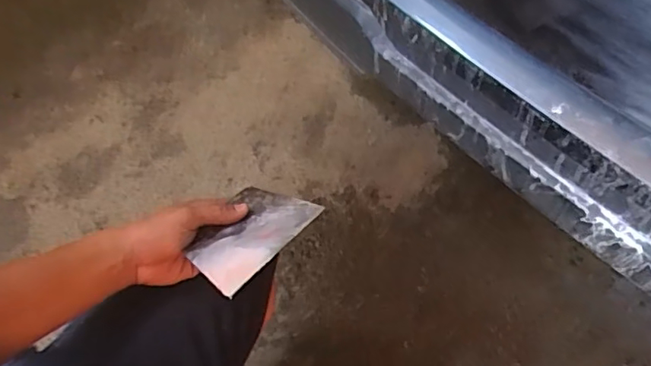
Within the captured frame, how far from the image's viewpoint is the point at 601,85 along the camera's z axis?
1.284 feet

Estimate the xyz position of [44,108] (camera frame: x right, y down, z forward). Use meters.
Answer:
(-0.609, -0.161, 1.191)

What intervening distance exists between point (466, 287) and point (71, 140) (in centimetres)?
84.7

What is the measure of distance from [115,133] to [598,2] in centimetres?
102.1

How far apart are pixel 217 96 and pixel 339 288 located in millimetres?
530

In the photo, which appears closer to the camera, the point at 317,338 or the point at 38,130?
the point at 317,338

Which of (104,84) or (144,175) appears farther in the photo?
(104,84)

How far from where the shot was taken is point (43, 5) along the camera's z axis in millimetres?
1444

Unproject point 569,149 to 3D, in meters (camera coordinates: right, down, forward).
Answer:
(0.203, -0.028, 0.458)

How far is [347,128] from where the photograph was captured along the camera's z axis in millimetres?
1183

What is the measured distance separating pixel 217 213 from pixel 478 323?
57.4cm

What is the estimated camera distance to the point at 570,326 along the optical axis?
3.116 ft

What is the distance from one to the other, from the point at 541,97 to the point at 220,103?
2.858ft

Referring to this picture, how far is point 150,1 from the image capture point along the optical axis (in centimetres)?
135.3

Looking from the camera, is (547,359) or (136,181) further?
(136,181)

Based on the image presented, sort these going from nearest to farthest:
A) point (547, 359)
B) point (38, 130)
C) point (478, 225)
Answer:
point (547, 359), point (478, 225), point (38, 130)

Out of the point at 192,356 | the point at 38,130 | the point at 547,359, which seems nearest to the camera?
the point at 192,356

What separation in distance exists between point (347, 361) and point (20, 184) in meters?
0.733

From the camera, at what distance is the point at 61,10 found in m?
1.435

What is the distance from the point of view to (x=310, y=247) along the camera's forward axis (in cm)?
101.8

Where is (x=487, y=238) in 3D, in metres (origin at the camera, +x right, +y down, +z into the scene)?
(0.302, 0.104, 1.023)

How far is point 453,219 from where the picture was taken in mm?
1046

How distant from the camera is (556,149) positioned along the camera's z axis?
0.480 m
